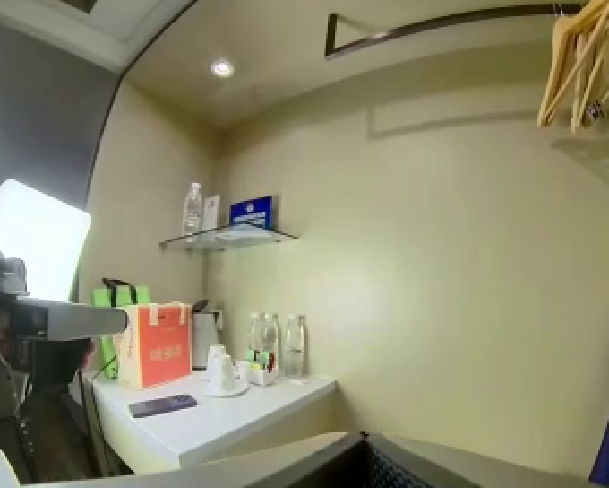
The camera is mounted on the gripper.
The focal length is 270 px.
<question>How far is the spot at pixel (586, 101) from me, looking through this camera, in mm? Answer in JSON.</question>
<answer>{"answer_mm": 406}</answer>
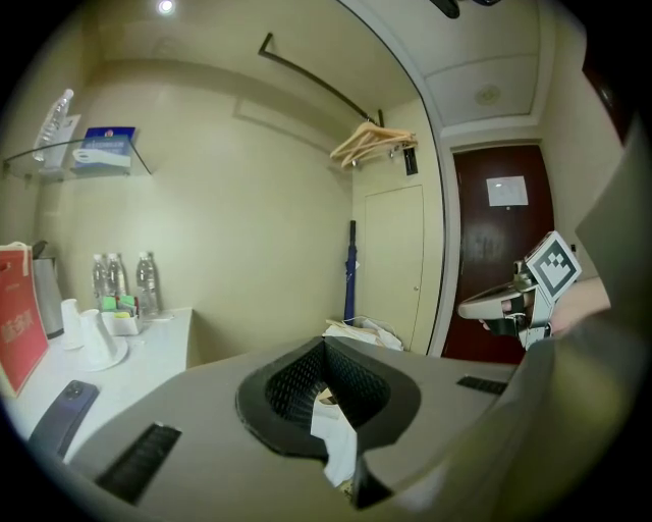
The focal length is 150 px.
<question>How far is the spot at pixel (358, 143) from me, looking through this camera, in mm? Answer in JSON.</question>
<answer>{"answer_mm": 741}</answer>
